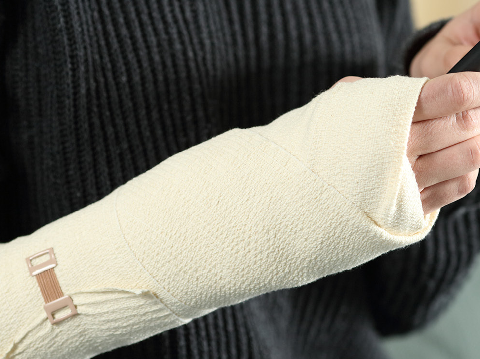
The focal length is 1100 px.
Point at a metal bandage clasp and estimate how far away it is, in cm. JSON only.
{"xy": [51, 286], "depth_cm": 53.8}
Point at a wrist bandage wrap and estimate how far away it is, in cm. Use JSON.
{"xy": [201, 232], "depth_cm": 52.6}
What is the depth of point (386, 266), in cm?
73.8
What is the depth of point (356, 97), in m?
0.516
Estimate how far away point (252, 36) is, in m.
0.667
